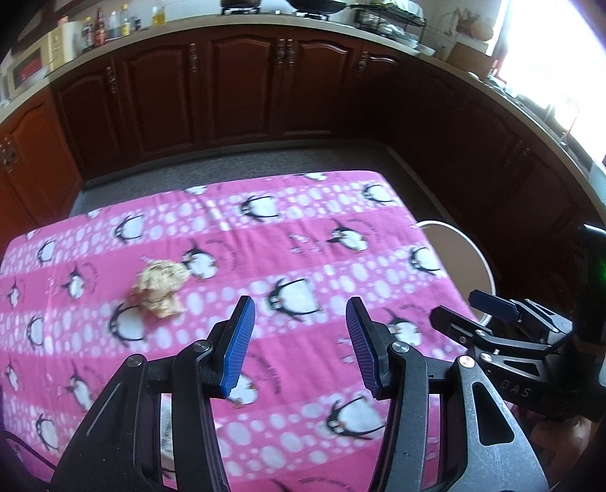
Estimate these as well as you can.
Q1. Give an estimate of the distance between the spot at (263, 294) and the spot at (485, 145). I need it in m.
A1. 1.185 m

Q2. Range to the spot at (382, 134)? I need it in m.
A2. 1.417 m

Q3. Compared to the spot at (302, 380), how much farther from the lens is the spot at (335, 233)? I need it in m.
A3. 0.108 m

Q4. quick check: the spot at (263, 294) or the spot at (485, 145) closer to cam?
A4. the spot at (263, 294)

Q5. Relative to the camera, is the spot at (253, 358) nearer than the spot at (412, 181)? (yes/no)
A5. yes

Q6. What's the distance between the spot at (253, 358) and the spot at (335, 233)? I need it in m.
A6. 0.185 m

